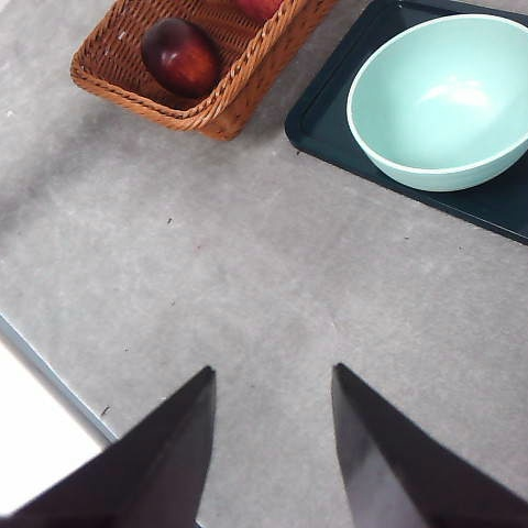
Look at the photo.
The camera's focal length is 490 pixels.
Q1. If the camera were rotated 180 degrees about its viewing axis, would the plum appear to the left of the gripper?
A1. No.

Q2. Which side of the gripper, from the camera's view, would an incorrect description put the plum on, left or right?
A2. Right.

